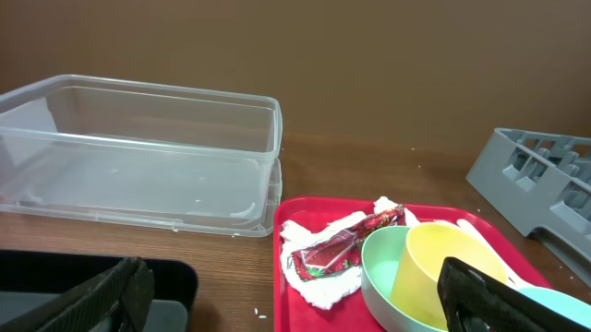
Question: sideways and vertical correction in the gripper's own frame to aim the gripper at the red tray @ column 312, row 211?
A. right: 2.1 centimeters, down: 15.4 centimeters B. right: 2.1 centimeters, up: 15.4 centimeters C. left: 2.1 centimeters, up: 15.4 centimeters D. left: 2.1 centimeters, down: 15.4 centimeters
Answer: A

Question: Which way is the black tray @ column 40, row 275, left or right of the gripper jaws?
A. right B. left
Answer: B

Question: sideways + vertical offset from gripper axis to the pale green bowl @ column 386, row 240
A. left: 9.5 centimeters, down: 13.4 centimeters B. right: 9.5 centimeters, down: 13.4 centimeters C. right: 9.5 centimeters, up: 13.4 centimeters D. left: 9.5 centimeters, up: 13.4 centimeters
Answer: B

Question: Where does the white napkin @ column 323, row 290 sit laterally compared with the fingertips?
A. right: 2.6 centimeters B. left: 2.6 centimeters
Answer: A

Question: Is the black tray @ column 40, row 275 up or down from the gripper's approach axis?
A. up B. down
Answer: B

